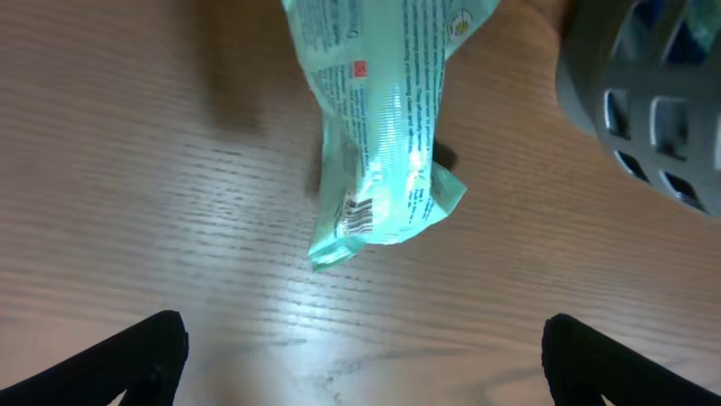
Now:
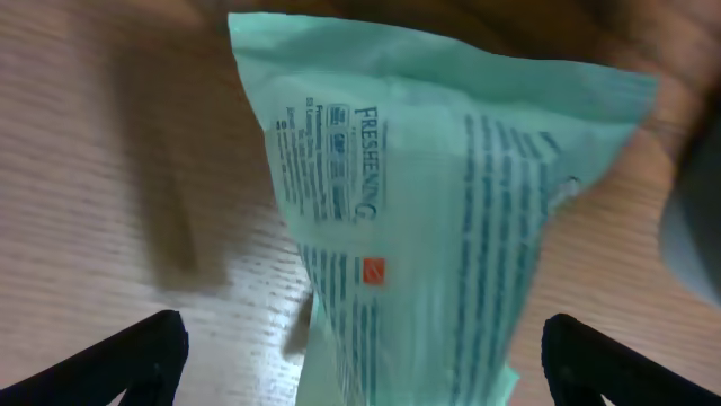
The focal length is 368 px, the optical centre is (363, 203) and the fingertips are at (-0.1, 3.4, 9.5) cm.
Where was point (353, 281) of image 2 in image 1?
[349, 77]
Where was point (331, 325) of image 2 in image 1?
[338, 111]
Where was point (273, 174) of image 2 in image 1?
[296, 32]
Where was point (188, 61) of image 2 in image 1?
out of view
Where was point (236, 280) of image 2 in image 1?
[269, 133]
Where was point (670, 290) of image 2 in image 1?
[571, 134]
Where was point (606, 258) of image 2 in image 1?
[521, 107]
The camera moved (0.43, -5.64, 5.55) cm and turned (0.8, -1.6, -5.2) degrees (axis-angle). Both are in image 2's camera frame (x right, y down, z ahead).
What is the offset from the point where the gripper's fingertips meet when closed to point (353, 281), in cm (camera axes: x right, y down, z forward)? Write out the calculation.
In image 1: (349, 77)
Lens distortion: small
Corrected for the turn = (349, 77) rotated by (-0.8, 1.6, 5.2) degrees = (370, 82)
Parallax in y = 82 − 281 = -199 px
Pixels from centre = 82 − 203 = -121 px
Depth = (focal length × move down − pixels from centre × move ahead) ÷ parallax = (368 × (-5.64) − (-121) × 5.55) ÷ (-199) = (-2075.52 − (-671.55)) ÷ (-199) = -1403.97 ÷ (-199) = 7.1 cm
Right of the camera = (x − centre x) × depth ÷ focal length = (353 − 363) × 7.1 ÷ 368 = -0.2 cm
Down from the camera = (y − centre y) × depth ÷ focal length = (281 − 203) × 7.1 ÷ 368 = 1.5 cm
Offset = (right, down, depth) − fingertips = (-0.2, 1.5, 7.1) − (-0.1, 3.4, 9.5) = (-0.1, -1.9, -2.4) cm
Is that point where the fingertips would close? no
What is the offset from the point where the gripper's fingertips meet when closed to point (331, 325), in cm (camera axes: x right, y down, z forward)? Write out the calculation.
In image 1: (338, 111)
Lens distortion: small
Corrected for the turn = (338, 111) rotated by (-0.8, 1.6, 5.2) degrees = (357, 115)
Parallax in y = 115 − 325 = -210 px
Pixels from centre = 115 − 203 = -88 px
Depth = (focal length × move down − pixels from centre × move ahead) ÷ parallax = (368 × (-5.64) − (-88) × 5.55) ÷ (-210) = (-2075.52 − (-488.4)) ÷ (-210) = -1587.12 ÷ (-210) = 7.6 cm
Right of the camera = (x − centre x) × depth ÷ focal length = (331 − 363) × 7.6 ÷ 368 = -0.7 cm
Down from the camera = (y − centre y) × depth ÷ focal length = (325 − 203) × 7.6 ÷ 368 = 2.5 cm
Offset = (right, down, depth) − fingertips = (-0.7, 2.5, 7.6) − (-0.1, 3.4, 9.5) = (-0.6, -0.9, -1.9) cm
Is that point where the fingertips would close? maybe
